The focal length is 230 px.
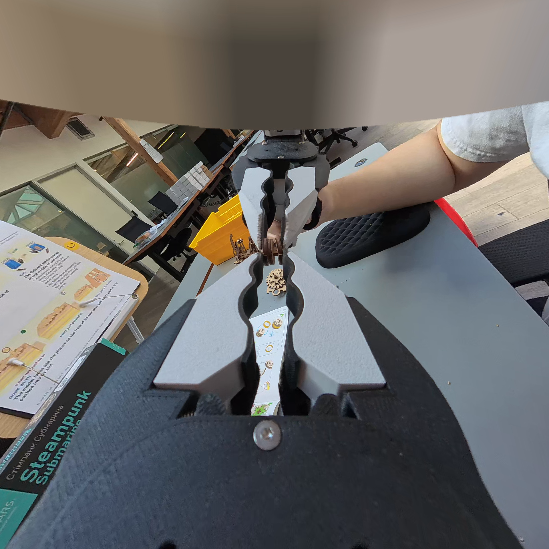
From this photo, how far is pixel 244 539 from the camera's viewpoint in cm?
3.8

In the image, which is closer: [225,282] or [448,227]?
[225,282]

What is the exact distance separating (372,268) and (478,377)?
179 millimetres

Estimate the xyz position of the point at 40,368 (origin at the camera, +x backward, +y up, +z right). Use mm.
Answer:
(-372, -151, -378)

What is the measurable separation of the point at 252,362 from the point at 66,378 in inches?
13.42

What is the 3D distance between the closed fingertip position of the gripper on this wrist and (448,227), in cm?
28.9

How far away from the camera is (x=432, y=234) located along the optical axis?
31.8 cm

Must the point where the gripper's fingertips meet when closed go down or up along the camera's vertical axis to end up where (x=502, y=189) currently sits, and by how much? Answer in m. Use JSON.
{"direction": "up", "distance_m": 0.423}

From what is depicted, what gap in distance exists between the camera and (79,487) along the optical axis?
1.81 inches

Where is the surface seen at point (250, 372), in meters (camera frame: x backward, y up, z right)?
(-0.076, -0.032, -0.008)

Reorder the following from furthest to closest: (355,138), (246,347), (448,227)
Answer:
(355,138) → (448,227) → (246,347)

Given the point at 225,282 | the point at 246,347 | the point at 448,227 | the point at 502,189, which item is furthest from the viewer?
the point at 502,189

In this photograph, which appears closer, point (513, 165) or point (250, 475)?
point (250, 475)

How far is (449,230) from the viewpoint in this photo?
30.8 cm

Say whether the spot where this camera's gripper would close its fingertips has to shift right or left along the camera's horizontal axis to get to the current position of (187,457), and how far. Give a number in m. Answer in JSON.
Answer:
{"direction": "left", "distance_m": 0.017}

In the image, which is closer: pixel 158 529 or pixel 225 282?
pixel 158 529

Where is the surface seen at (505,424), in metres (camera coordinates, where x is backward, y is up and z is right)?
(-0.167, -0.109, 0.168)

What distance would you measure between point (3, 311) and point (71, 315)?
8.8 cm

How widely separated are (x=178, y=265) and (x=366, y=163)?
3.888 metres

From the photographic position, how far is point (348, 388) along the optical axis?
0.207 ft

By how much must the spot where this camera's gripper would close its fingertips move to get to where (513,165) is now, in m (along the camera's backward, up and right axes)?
(-1.079, 0.566, 1.279)

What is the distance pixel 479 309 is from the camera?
0.226m

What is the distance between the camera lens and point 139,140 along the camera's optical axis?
4.140m

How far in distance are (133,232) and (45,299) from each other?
2.988 m

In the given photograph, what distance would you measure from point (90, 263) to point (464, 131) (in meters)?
0.685

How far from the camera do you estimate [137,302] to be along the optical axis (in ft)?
1.690

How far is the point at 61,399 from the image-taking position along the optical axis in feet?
0.868
